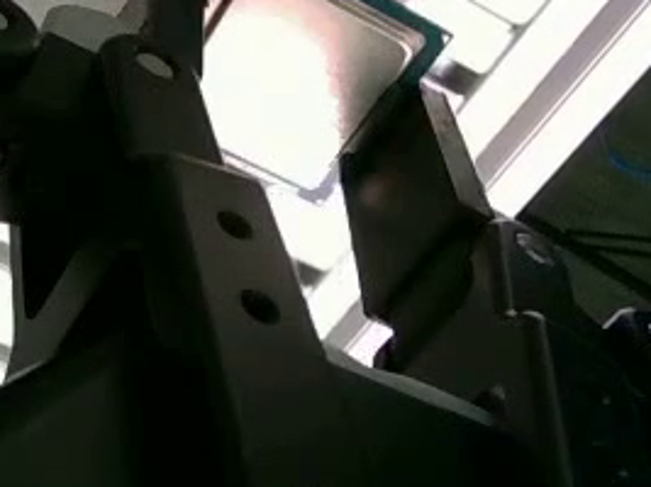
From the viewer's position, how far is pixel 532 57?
26.4cm

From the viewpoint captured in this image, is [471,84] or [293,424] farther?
[471,84]

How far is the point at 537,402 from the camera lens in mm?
95

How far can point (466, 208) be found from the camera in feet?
0.43

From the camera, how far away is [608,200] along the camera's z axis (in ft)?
4.56

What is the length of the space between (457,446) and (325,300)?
224 mm

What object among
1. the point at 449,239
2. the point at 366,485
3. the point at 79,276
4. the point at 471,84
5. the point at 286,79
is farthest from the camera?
the point at 471,84

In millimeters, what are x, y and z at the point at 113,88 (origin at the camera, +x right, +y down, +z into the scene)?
(-24, -17, 106)

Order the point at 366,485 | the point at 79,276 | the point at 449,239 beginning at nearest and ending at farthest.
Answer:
the point at 366,485
the point at 79,276
the point at 449,239

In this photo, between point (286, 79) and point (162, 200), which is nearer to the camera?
point (162, 200)

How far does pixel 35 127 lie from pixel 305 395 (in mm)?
49

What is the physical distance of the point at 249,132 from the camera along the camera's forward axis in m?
0.15

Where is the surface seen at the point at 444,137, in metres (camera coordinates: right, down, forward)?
(0.017, -0.016, 0.145)

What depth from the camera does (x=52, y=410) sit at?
0.243 ft

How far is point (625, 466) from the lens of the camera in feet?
0.30

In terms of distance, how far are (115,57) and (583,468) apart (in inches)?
2.60

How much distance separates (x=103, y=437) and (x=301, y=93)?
0.293ft

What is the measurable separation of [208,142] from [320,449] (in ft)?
0.14

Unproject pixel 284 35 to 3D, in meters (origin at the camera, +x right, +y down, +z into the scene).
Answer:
(-0.006, -0.032, 0.149)

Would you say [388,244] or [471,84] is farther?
[471,84]

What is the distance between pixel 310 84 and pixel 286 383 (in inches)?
3.25

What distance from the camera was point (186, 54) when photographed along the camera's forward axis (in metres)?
0.12

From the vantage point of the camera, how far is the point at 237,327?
0.08 metres
